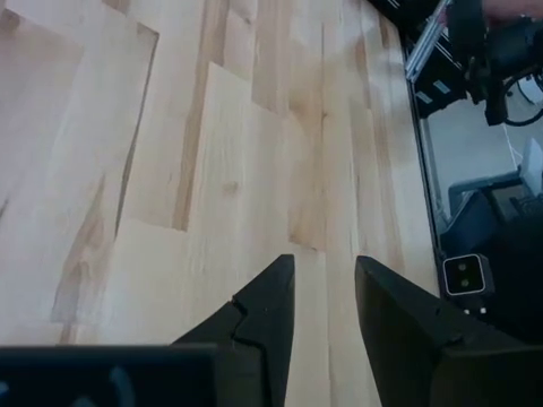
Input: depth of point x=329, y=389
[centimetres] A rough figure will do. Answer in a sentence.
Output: The camera is separated from point x=329, y=389 by 28cm.
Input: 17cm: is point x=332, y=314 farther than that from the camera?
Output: yes
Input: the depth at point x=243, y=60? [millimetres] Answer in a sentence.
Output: The estimated depth of point x=243, y=60 from the camera is 341mm.
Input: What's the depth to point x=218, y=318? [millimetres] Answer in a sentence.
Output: Measured from the camera, point x=218, y=318 is 68mm away.
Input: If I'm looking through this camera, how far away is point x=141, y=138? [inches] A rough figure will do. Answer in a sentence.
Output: The range from the camera to point x=141, y=138 is 10in.
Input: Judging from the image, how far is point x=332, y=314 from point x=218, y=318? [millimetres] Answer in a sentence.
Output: The distance of point x=332, y=314 from point x=218, y=318 is about 258mm.
